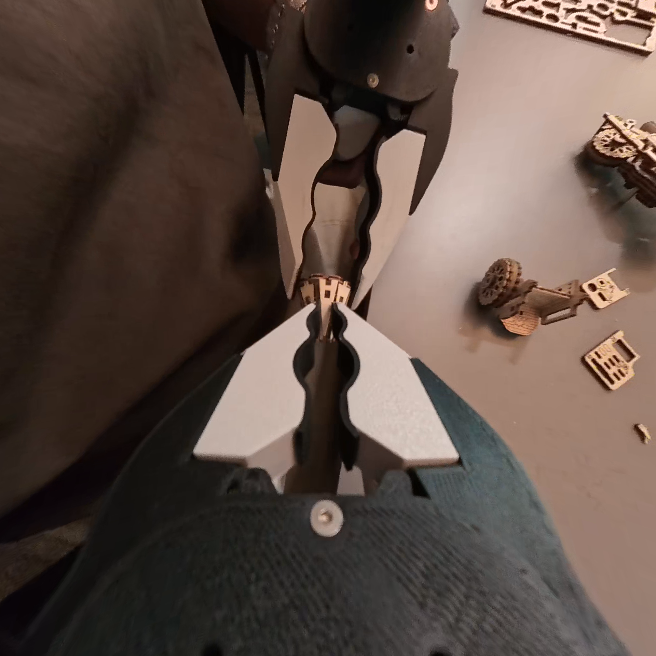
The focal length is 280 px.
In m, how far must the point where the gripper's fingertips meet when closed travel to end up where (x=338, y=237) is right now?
0.093

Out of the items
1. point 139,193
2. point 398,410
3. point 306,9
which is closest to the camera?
point 398,410

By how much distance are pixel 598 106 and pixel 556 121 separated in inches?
1.77

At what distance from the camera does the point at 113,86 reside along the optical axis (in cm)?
13.4

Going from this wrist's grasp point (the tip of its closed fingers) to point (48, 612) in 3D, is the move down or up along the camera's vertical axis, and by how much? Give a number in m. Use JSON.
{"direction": "down", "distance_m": 0.059}

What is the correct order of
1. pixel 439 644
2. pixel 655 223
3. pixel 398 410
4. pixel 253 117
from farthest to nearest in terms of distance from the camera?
pixel 253 117 > pixel 655 223 > pixel 398 410 > pixel 439 644

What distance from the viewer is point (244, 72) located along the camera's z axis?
28.2cm

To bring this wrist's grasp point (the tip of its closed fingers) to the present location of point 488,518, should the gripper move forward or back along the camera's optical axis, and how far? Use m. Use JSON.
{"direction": "back", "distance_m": 0.099}

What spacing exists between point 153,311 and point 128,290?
0.016 m

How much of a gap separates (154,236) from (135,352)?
68mm

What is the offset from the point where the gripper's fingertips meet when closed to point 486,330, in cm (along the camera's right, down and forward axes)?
(11.7, 1.6, 5.1)

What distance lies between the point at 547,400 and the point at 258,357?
206 millimetres

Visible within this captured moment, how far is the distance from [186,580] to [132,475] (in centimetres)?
2.8

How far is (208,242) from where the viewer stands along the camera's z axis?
0.590 ft

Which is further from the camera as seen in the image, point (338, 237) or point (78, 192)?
point (338, 237)

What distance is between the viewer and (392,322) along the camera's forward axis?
0.204 m

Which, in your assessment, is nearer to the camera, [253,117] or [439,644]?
[439,644]

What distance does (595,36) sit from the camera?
267 millimetres

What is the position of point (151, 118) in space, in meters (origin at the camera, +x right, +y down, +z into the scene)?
(-0.104, -0.123, 0.162)

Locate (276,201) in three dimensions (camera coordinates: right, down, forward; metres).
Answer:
(-0.028, -0.068, 0.148)

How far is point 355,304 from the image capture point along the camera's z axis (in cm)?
17.7

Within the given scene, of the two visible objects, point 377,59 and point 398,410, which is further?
point 377,59

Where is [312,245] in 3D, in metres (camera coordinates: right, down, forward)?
(-0.013, -0.067, 0.222)

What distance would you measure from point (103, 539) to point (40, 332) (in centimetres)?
11.8

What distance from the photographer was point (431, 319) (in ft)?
0.671

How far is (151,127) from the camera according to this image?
0.532ft

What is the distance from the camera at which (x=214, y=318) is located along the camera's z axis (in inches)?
6.81
